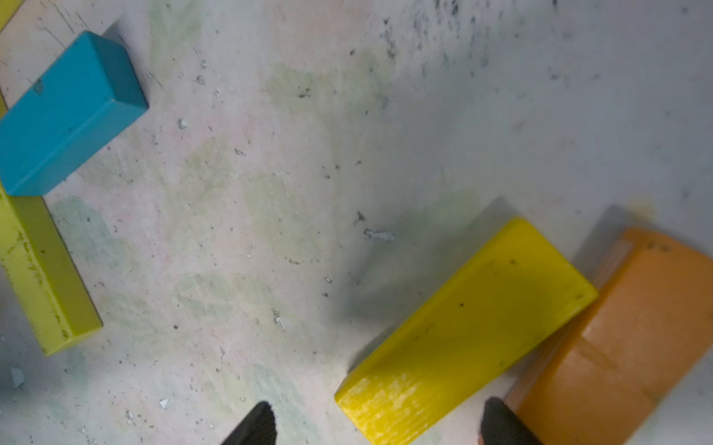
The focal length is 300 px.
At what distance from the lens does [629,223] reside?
9.0 cm

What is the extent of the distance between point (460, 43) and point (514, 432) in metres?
0.112

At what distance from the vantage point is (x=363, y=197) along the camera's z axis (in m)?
0.119

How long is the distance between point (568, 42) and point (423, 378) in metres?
0.113

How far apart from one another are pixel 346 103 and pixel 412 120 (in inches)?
1.06

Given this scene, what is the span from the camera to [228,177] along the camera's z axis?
0.140 metres

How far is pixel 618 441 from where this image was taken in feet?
0.271

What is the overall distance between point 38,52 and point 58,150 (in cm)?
6.3

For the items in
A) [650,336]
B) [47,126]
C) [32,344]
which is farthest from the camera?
[32,344]

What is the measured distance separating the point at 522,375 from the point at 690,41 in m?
0.108

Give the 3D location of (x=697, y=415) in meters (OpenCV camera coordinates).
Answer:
(0.110, 0.058, 0.086)

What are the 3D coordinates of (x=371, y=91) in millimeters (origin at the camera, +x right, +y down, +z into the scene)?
(6, -45, 115)

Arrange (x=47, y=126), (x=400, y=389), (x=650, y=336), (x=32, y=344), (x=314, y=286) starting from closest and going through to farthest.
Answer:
(x=650, y=336) → (x=400, y=389) → (x=314, y=286) → (x=47, y=126) → (x=32, y=344)

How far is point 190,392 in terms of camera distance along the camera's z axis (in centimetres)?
16.1

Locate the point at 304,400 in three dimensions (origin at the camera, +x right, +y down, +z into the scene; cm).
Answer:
(-2.4, 7.8, 13.7)

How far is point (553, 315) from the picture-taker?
0.086 m

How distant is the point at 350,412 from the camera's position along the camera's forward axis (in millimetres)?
113

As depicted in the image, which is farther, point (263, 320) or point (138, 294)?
point (138, 294)

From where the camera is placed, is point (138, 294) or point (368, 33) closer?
point (368, 33)

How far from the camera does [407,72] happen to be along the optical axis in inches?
4.32

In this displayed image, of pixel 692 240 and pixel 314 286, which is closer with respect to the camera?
pixel 692 240

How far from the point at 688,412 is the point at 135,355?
0.821ft

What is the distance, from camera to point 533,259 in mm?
87
